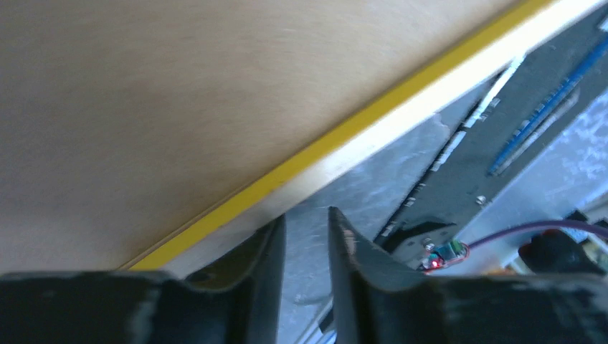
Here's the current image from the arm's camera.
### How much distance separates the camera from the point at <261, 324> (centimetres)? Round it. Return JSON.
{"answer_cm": 7}

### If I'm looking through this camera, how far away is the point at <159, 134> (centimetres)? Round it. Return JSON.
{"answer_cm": 9}

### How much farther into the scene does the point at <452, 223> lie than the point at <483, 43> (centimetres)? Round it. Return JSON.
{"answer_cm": 15}

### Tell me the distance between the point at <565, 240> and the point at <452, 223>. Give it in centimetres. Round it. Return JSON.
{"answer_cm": 35}

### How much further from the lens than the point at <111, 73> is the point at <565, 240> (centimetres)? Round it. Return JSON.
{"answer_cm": 40}

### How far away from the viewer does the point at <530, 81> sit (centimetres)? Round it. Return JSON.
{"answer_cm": 16}

